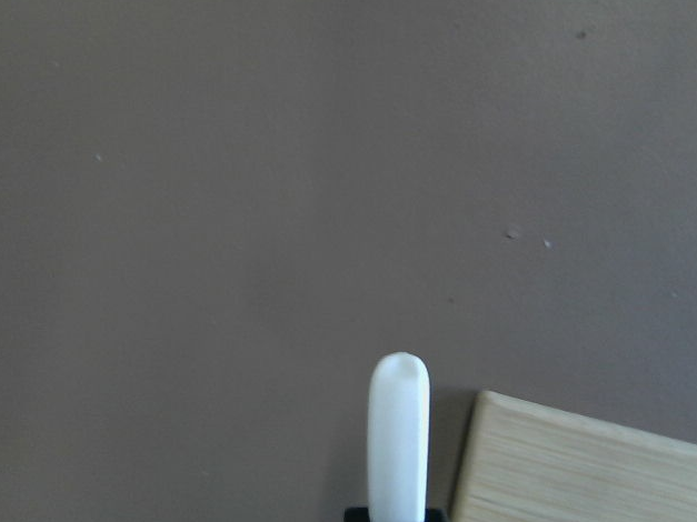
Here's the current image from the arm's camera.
depth of the surface at x=98, y=33 (metres) = 0.267
camera depth of the surface at x=469, y=424 (metres) = 0.229
depth reading for the surface at x=673, y=374 (metres) = 0.217
the surface at x=435, y=99 depth (metres) = 0.239
3D dist the surface at x=67, y=397 to the surface at x=98, y=33 (metres) = 0.189
